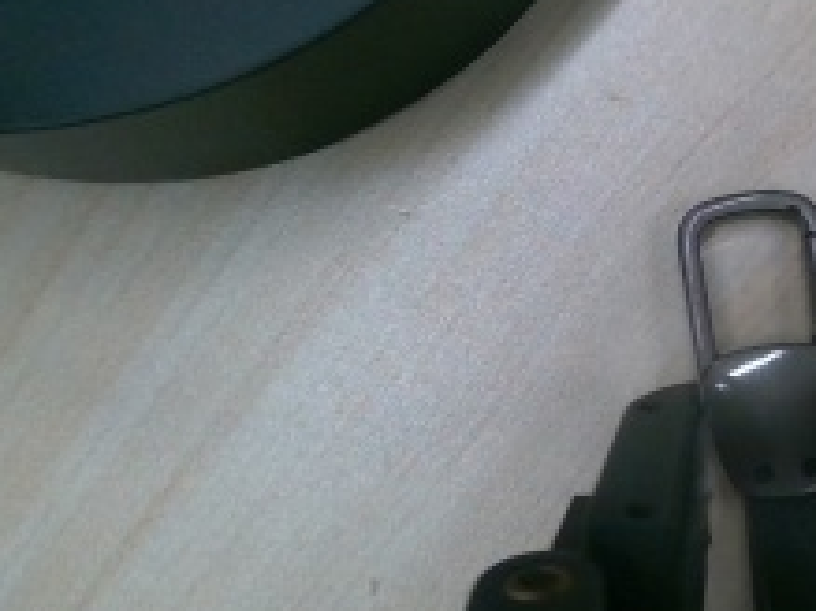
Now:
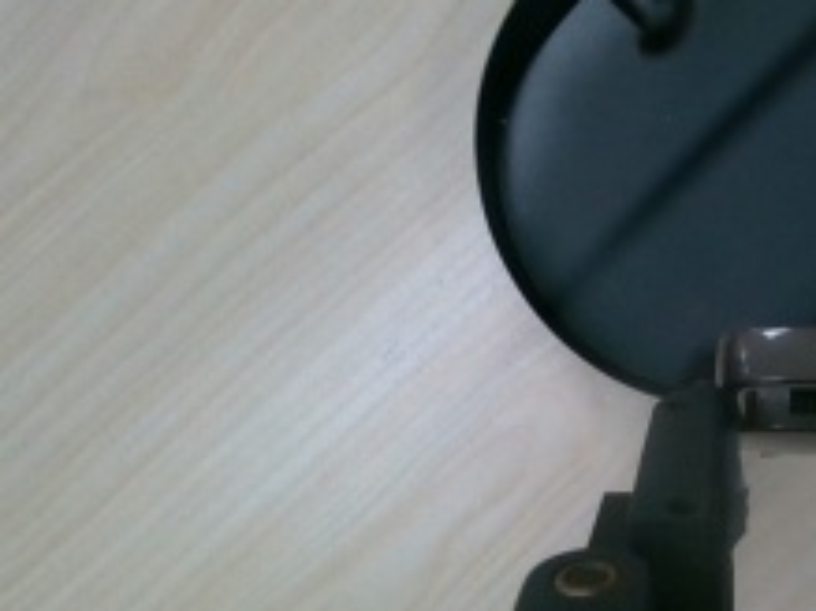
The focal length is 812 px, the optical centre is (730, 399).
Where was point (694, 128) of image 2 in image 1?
out of view
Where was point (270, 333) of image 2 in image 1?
out of view
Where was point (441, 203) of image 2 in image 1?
out of view
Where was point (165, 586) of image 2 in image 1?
out of view
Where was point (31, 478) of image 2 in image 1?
out of view
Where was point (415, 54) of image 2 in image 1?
out of view
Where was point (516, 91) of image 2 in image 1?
out of view
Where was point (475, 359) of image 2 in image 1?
out of view
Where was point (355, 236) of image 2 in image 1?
out of view
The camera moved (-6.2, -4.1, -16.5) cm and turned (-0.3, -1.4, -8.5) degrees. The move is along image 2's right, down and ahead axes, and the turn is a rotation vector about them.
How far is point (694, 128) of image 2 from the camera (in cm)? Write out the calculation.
In image 1: out of view, so can't triangulate
Depth by eye ≈ 26.3 cm
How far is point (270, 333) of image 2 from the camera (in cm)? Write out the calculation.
In image 1: out of view, so can't triangulate
Depth by eye ≈ 26.2 cm
